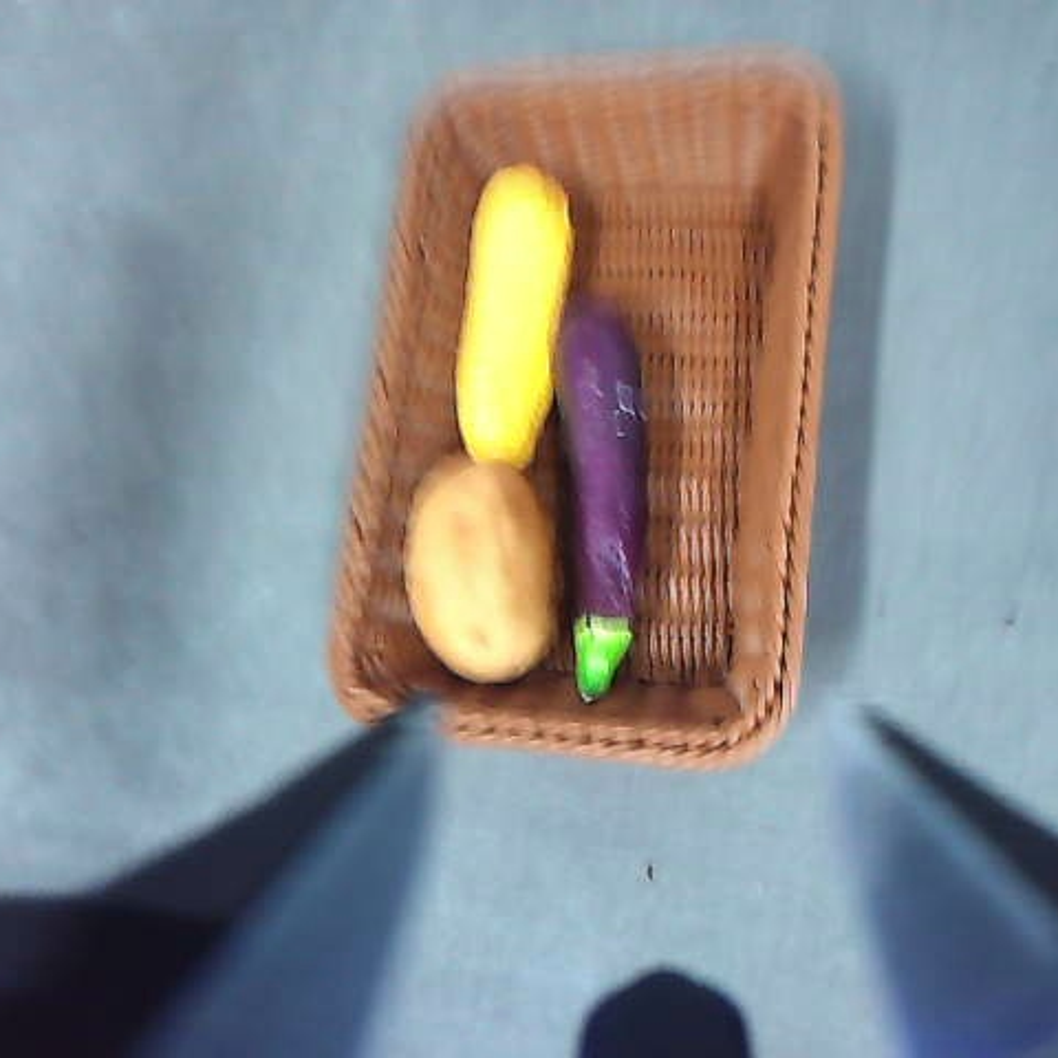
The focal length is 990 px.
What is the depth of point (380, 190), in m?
0.533
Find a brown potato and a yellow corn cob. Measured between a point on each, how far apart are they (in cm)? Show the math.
Brown potato: at (483, 565), depth: about 40.4 cm
Yellow corn cob: at (514, 309), depth: about 44.1 cm
Difference across the image: about 11.2 cm
Depth difference = 44.1 - 40.4 = 3.7 cm
Straight-line distance = sqrt(difference across the image^2 + depth difference^2) = sqrt(11.2^2 + 3.7^2) = 11.8 cm
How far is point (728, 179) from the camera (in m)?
0.465
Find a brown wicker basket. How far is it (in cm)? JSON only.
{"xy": [779, 265], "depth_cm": 44.3}
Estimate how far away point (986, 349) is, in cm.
45.3
